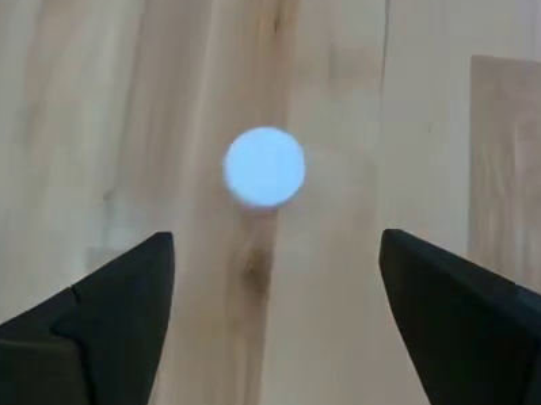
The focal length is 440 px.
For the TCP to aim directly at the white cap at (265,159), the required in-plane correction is 0 cm left and 1 cm up.
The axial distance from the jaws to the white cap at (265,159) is 4 cm.
